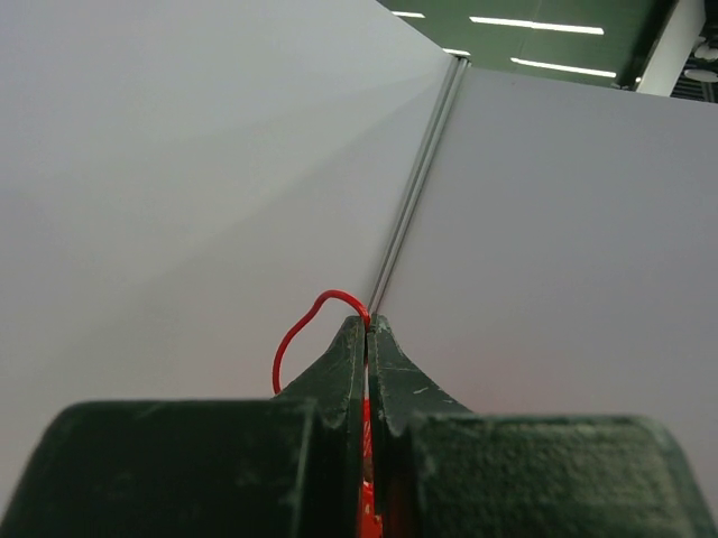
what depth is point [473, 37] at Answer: 311.0cm
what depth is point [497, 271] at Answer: 93.0cm
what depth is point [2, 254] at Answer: 53.4cm
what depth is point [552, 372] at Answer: 85.0cm
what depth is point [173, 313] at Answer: 73.9cm
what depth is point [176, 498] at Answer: 3.0cm
